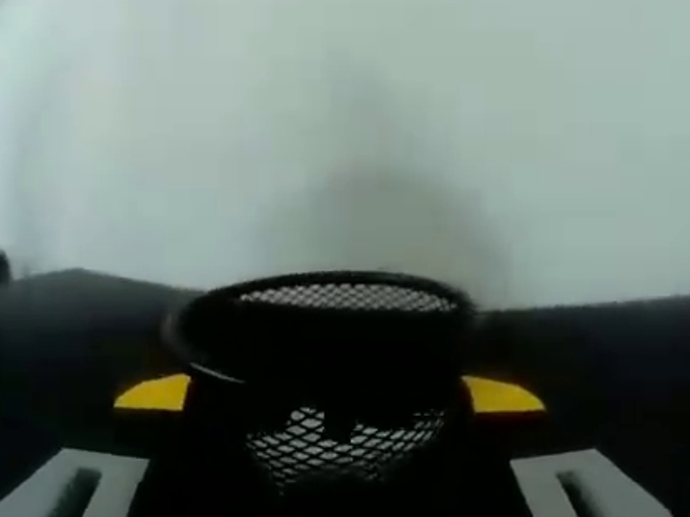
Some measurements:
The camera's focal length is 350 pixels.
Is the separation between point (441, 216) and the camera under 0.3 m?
no
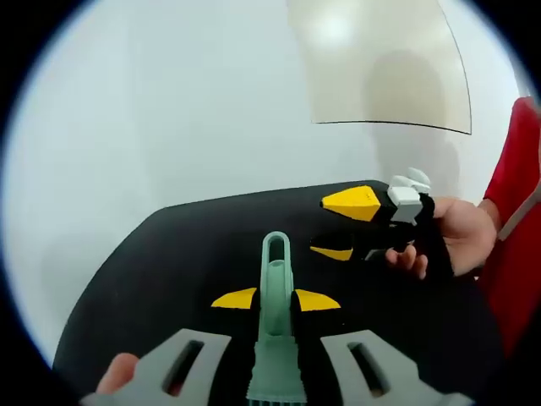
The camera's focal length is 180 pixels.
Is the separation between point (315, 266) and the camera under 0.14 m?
no
